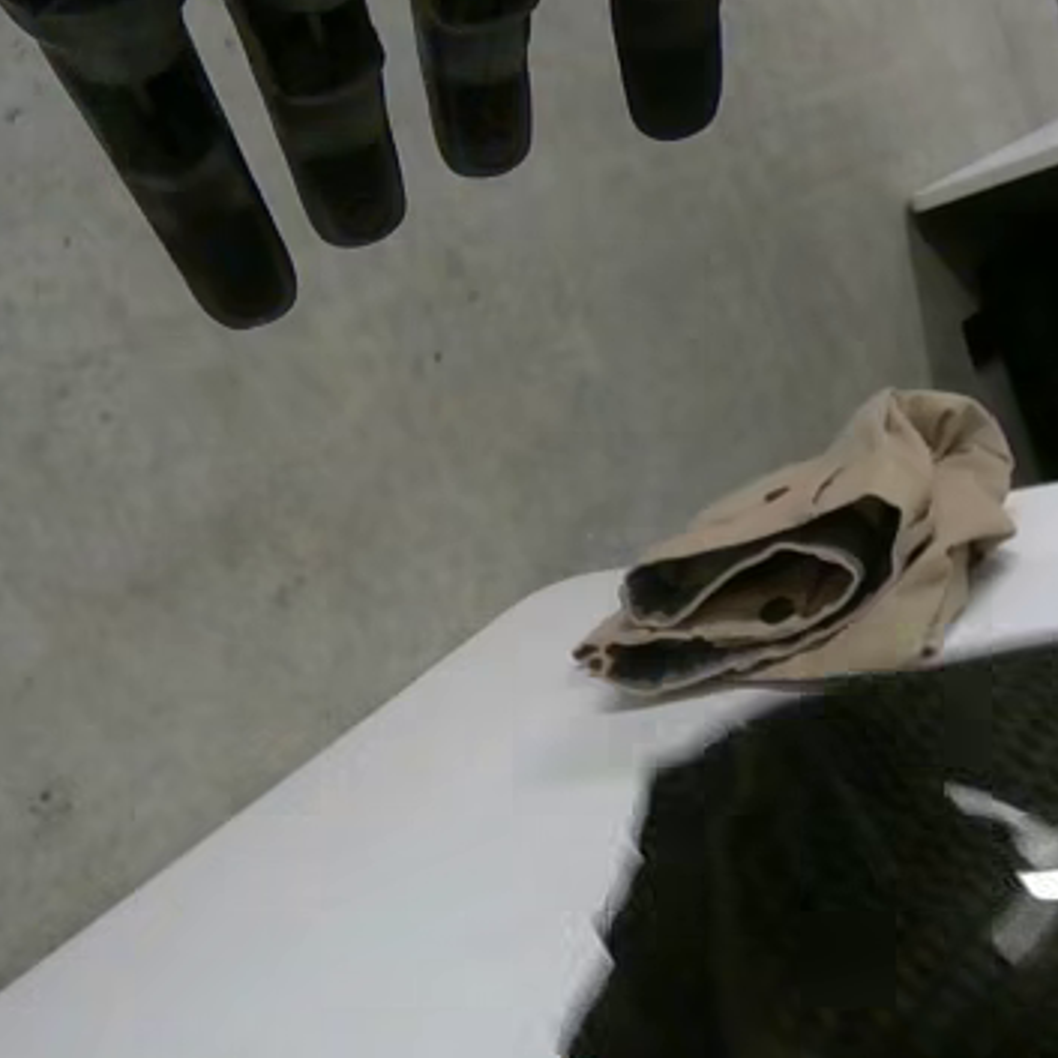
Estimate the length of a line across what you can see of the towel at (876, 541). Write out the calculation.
Actual size ≈ 25.5 cm
Edge pixels: (654, 691), (1009, 452)
Size in pixels = √((1009 - 654)² + (691 - 452)²) = 428 px
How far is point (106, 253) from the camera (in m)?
0.746
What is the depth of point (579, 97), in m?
1.154
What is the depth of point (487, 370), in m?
1.007
